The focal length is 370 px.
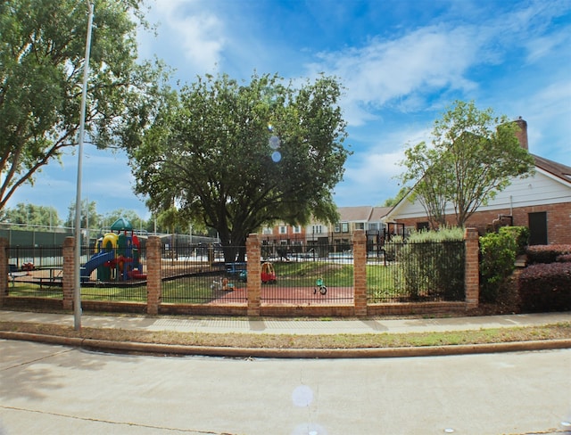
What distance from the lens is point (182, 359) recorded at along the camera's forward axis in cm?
706

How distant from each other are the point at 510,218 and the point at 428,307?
15.8 m

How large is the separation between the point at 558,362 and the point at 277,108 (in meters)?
17.1

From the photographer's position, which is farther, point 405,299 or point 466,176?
point 466,176

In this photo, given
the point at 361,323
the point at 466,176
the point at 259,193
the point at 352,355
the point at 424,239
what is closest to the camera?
the point at 352,355

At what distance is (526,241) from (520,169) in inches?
169

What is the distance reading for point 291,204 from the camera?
25.7 metres

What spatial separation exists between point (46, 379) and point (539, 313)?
11301 millimetres

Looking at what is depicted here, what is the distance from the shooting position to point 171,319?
10.0 meters

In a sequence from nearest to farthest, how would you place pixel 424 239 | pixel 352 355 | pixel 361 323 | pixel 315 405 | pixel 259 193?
pixel 315 405
pixel 352 355
pixel 361 323
pixel 424 239
pixel 259 193

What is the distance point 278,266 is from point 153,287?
11277 mm

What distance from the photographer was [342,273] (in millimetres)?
17938

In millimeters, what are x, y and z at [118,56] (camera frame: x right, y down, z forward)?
(-6998, -6737, 15648)

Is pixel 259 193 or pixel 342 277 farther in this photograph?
pixel 259 193

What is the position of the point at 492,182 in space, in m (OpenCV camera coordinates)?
(9.47, -1.62, 17.16)

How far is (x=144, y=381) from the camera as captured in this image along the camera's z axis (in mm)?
5758

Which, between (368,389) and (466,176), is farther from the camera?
(466,176)

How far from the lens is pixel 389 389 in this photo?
5.25 meters

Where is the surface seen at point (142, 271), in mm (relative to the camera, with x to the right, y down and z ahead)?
(-6932, 2613, 18109)

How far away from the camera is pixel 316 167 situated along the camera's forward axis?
20.2 meters

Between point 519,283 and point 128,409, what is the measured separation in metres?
10.1

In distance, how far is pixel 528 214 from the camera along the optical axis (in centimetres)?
2167

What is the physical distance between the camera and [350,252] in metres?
12.8
